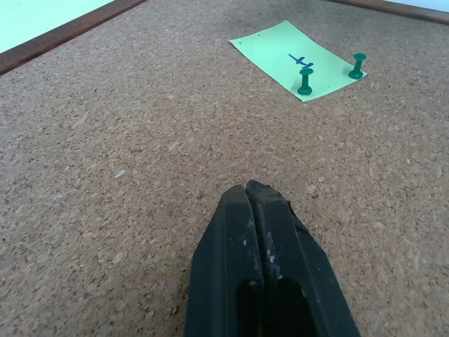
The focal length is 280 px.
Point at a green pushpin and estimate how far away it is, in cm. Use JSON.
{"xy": [356, 74], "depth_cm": 15.8}
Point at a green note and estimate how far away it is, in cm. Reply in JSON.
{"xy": [279, 49], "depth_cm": 17.8}
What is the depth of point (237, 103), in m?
0.14
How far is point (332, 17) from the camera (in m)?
0.21
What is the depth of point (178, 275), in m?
0.09
